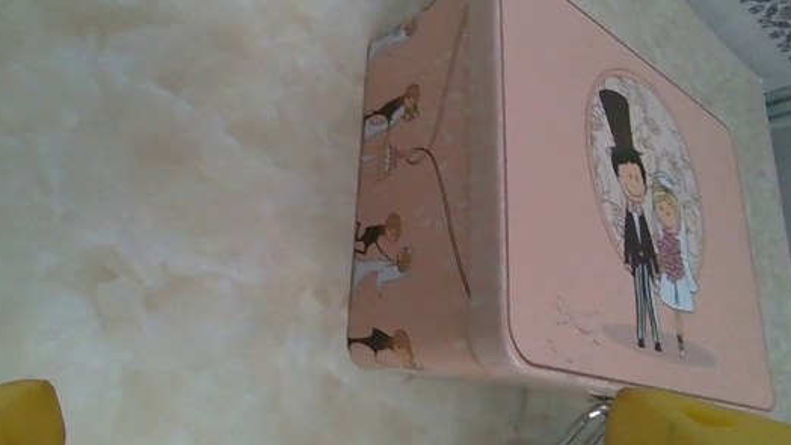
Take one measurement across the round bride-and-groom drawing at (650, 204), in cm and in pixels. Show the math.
Physical span ≈ 13.4 cm
Opposite edges: (616, 71), (685, 340)
Apparent span = √((685 − 616)² + (340 − 71)²) = 278 px
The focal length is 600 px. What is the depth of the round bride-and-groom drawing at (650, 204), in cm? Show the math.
Distance from the camera = focal length × physical span / apparent span = 600 × 13.4 / 278 = 28.9 cm
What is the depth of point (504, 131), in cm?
22.5
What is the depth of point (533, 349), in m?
0.204
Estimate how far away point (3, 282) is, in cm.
18.8
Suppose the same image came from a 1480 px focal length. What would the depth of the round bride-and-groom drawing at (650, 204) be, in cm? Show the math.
Distance from the camera = focal length × physical span / apparent span = 1480 × 13.4 / 278 = 71.3 cm
